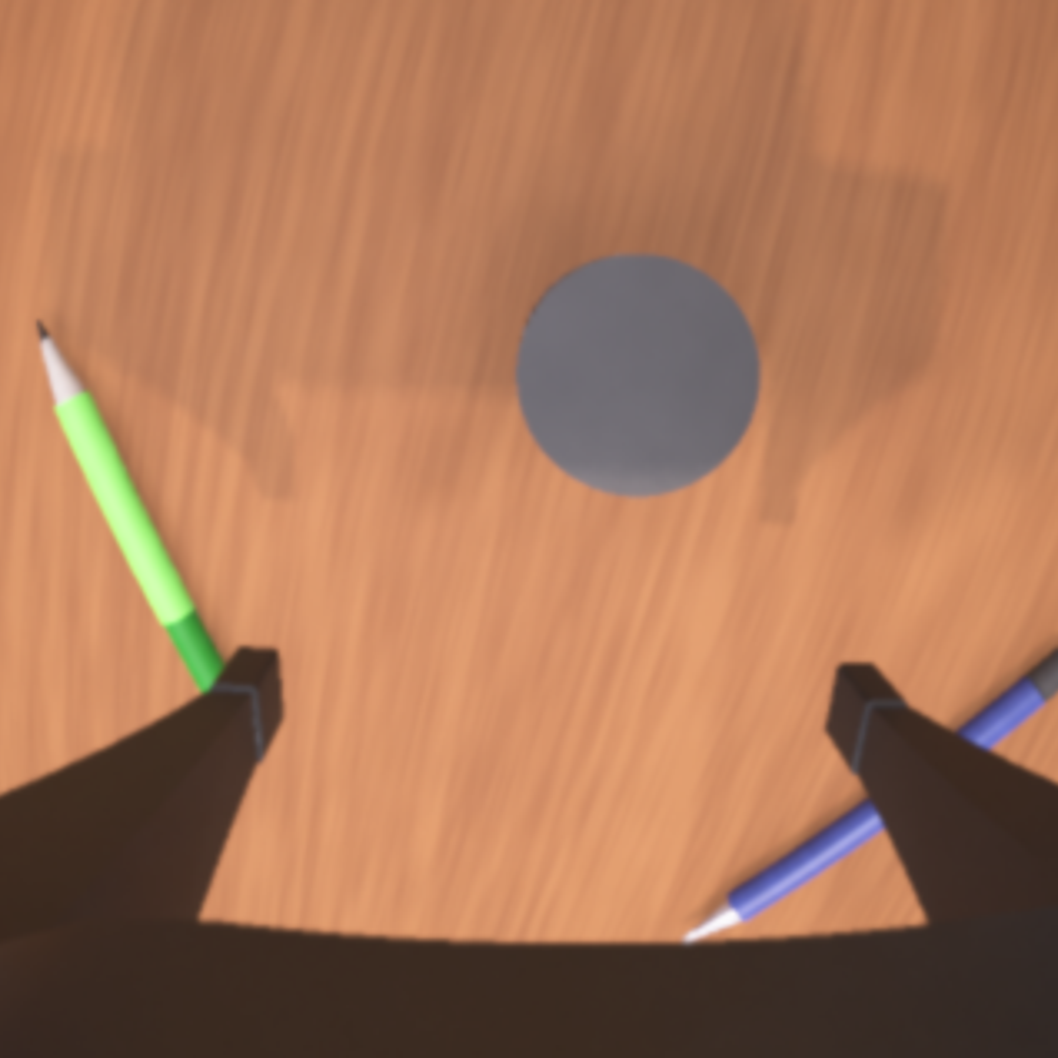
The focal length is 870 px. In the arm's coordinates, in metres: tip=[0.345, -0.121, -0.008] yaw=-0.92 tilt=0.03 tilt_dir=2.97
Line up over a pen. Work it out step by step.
Pen: pixel (131, 517)
Going straight down, the gripper lands at: (555, 584)
Error right in the picture ≈ -0.089 m
Error up in the picture ≈ 0.014 m
Picture right, in the arm's axes = (cos(yaw), sin(yaw)) = (cos(-0.92), sin(-0.92)) = (0.606, -0.796)
Picture up, in the arm's axes = (-sin(yaw), cos(yaw)) = (0.796, 0.606)
Move = error right · picture right + error up · picture up = -0.089 · (0.606, -0.796) + 0.014 · (0.796, 0.606) = (-0.043, 0.079) m
Target = tip + move = (0.345, -0.121) + (-0.043, 0.079) = (0.302, -0.042) m
Distance to move = √((-0.043)² + 0.079²) = 0.090 m
Lined up to begin with (within 0.02 m)? 0.090 ≥ 0.02, so no
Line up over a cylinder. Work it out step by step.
Cylinder: pixel (637, 374)
Going straight down, the gripper lands at: (555, 584)
Error right in the picture ≈ 0.012 m
Error up in the picture ≈ 0.047 m
Picture right, in the arm's axes = (cos(yaw), sin(yaw)) = (cos(-0.92), sin(-0.92)) = (0.606, -0.796)
Picture up, in the arm's axes = (-sin(yaw), cos(yaw)) = (0.796, 0.606)
Move = error right · picture right + error up · picture up = 0.012 · (0.606, -0.796) + 0.047 · (0.796, 0.606) = (0.045, 0.019) m
Target = tip + move = (0.345, -0.121) + (0.045, 0.019) = (0.390, -0.102) m
Distance to move = √(0.045² + 0.019²) = 0.049 m
Lined up to begin with (within 0.02 m)? 0.049 ≥ 0.02, so no
